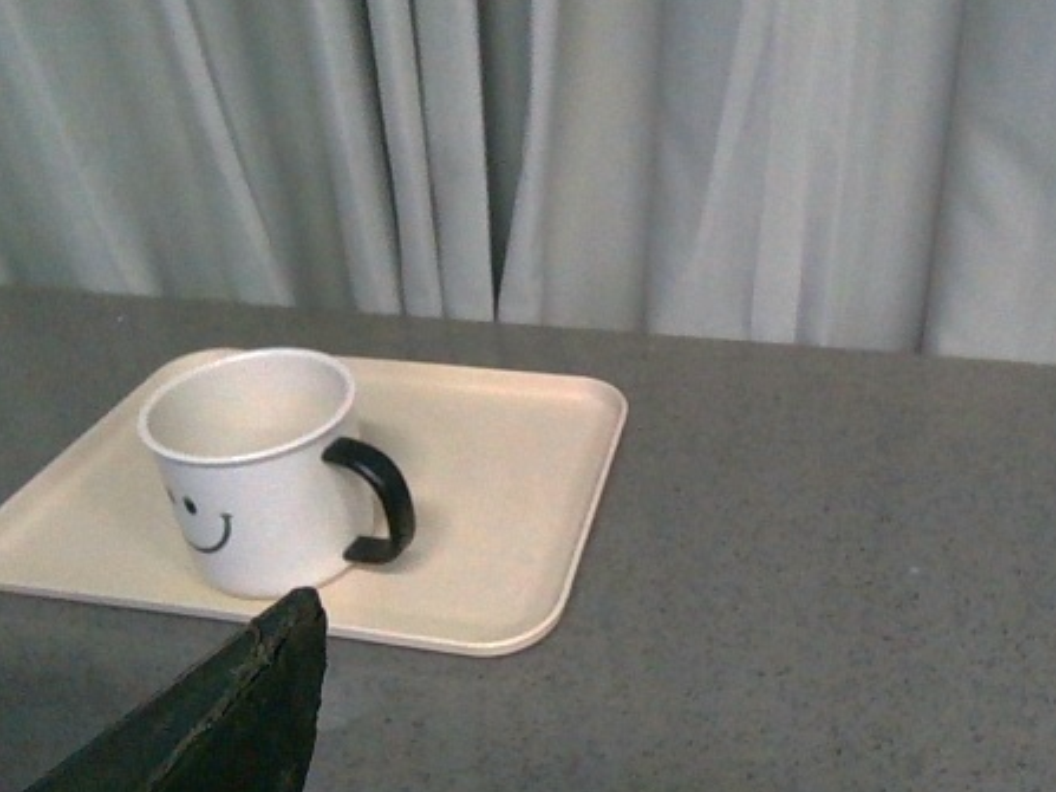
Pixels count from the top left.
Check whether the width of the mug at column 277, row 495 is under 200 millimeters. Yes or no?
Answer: Yes.
